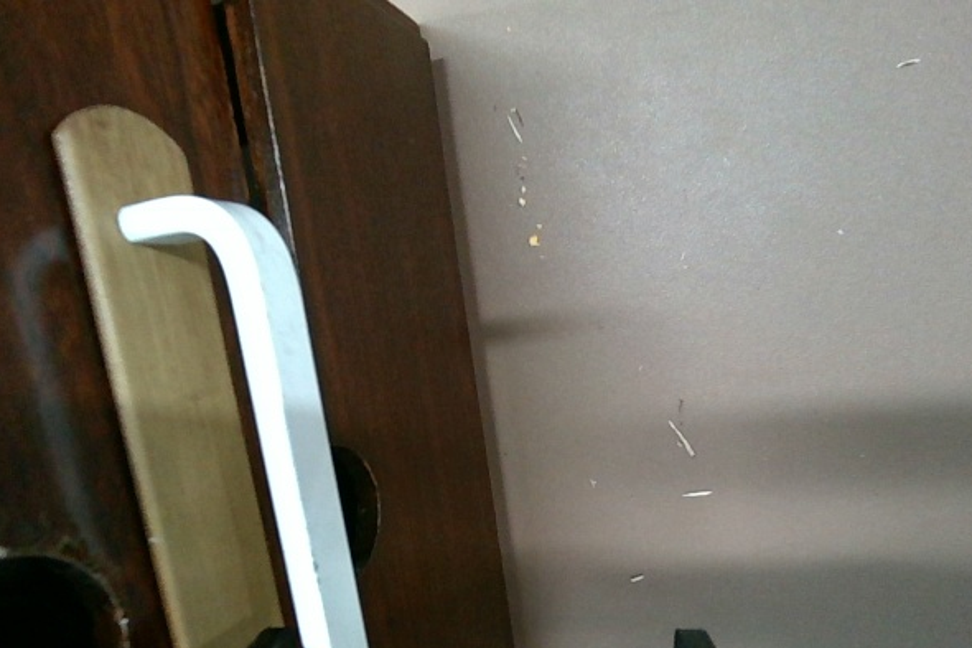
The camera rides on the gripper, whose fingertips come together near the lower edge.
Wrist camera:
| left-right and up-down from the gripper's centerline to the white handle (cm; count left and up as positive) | [+4, +10] |
